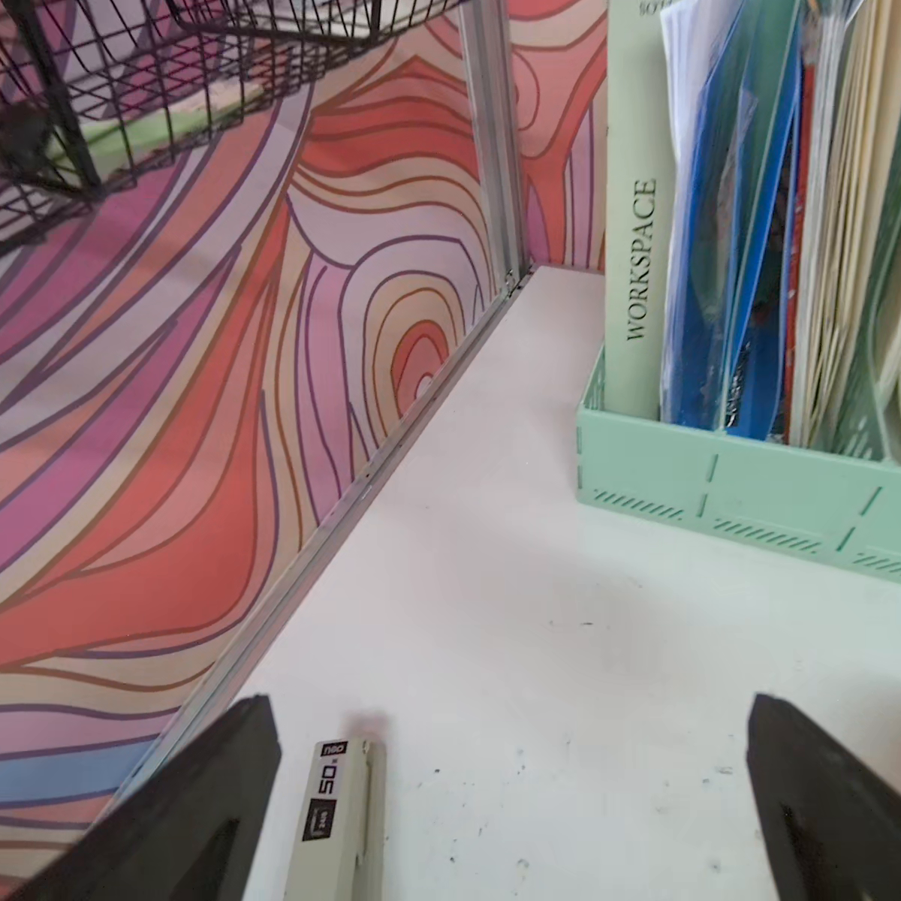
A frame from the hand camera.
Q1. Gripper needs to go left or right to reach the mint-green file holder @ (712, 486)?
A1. right

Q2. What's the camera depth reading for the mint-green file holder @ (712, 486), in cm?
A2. 29.9

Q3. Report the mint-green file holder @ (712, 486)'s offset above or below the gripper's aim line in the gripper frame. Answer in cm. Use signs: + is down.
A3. 6.8

